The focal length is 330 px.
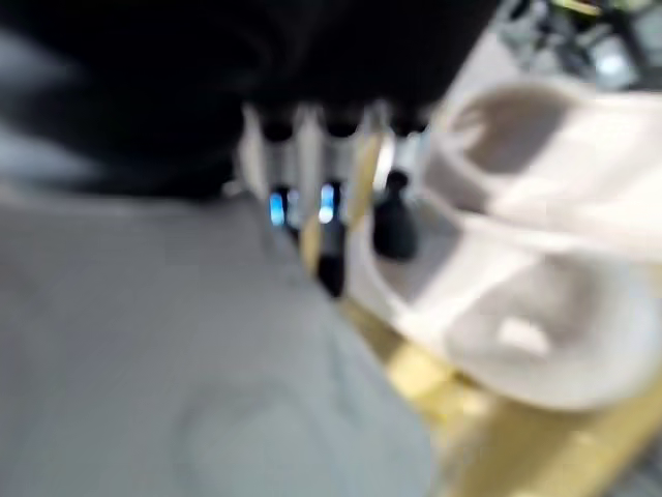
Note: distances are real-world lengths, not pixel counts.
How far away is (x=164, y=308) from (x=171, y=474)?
0.028 metres

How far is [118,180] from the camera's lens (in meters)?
0.065

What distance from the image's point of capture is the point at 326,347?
0.234 ft

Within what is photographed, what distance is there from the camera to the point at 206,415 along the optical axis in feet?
0.203

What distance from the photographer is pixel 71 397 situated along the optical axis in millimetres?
54

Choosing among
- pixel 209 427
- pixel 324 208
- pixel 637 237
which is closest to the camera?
pixel 209 427

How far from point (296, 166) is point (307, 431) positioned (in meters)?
0.076

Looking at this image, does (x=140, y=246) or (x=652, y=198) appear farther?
(x=652, y=198)

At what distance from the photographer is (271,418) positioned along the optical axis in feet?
0.218

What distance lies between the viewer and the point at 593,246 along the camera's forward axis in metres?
0.156

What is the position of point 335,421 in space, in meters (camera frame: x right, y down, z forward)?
(0.004, 0.033, 0.069)

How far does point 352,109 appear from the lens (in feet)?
0.248

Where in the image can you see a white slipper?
(529, 301)

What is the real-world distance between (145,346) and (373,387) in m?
0.048

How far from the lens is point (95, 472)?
0.050 meters

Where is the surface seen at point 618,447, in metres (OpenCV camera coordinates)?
(0.174, 0.105, 0.185)

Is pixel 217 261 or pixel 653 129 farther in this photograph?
pixel 653 129

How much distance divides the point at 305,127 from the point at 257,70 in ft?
0.216
